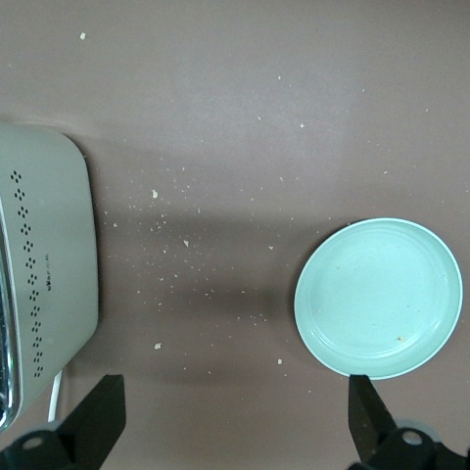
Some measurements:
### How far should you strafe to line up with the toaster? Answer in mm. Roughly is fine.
In the left-right direction, the toaster is displaced from the claw by 168 mm to the left.

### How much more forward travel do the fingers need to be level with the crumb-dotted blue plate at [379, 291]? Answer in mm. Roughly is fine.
Only counting the approach direction, the crumb-dotted blue plate is forward of the fingertip plane by 295 mm.

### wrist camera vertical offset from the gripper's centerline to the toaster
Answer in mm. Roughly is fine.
In the wrist view, the vertical jog that puts the tool tip in line with the toaster is 40 mm up.

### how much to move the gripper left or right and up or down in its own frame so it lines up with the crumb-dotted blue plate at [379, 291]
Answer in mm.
Aligning the claw with the crumb-dotted blue plate at [379, 291] in the gripper's frame takes 153 mm to the right and 27 mm down.

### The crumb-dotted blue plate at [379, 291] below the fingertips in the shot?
No.

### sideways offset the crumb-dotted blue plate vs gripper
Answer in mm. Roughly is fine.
The lateral shift required before the jaws line up with the crumb-dotted blue plate is 153 mm to the right.

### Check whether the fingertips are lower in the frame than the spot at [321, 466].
No.

